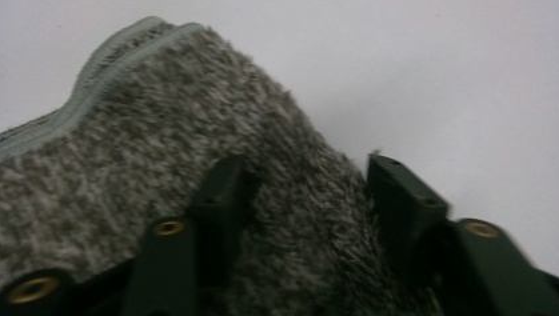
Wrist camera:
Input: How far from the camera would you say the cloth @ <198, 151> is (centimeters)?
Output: 10.2
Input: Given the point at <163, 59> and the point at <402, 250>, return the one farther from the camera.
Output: point at <163, 59>
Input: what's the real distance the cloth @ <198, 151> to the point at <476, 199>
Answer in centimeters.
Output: 10.6
